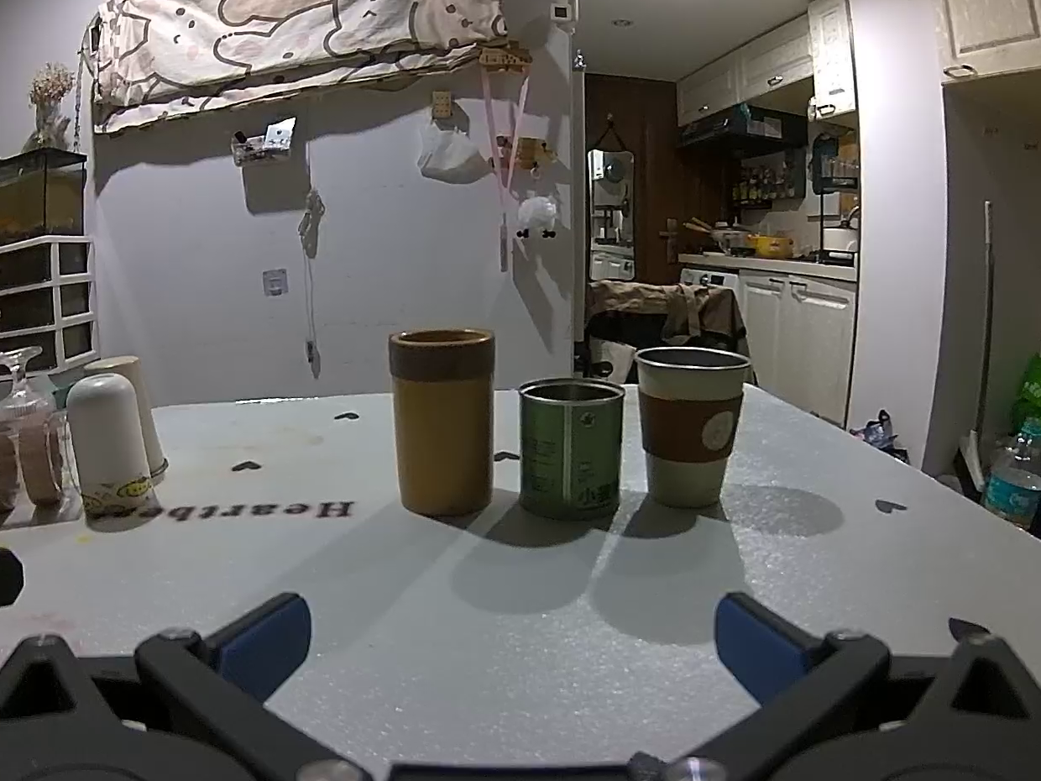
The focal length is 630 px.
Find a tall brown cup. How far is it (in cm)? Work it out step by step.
Pixel: (442, 370)
Edges: (394, 422), (492, 422)
Span in pixels = 492 − 394 = 98 px
Real span ≈ 6.6 cm
Distance from the camera = focal length × real span / span in pixels = 630 × 6.6 / 98 = 42.4 cm
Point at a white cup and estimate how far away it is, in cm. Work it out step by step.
Pixel: (688, 385)
Edges: (641, 427), (737, 427)
Span in pixels = 737 − 641 = 96 px
Real span ≈ 6.7 cm
Distance from the camera = focal length × real span / span in pixels = 630 × 6.7 / 96 = 44.0 cm
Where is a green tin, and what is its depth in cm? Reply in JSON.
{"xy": [567, 419], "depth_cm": 39.8}
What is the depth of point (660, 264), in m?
3.442
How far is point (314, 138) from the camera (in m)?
1.184
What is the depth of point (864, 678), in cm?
7.2
